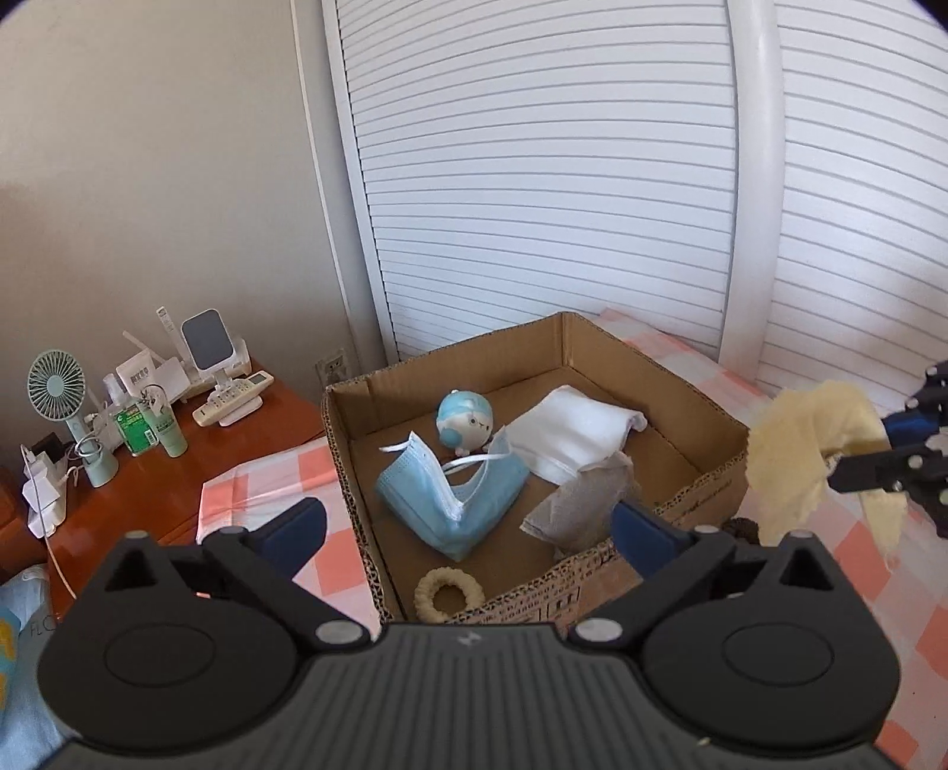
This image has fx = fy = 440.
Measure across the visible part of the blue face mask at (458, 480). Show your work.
Actual size: about 8.5 cm
Edge pixels: (410, 434), (499, 520)
Size in the image = sqrt((499 - 410)^2 + (520 - 434)^2) = 124 px
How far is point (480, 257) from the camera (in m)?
0.703
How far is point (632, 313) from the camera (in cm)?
55.7
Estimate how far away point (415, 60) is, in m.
0.557
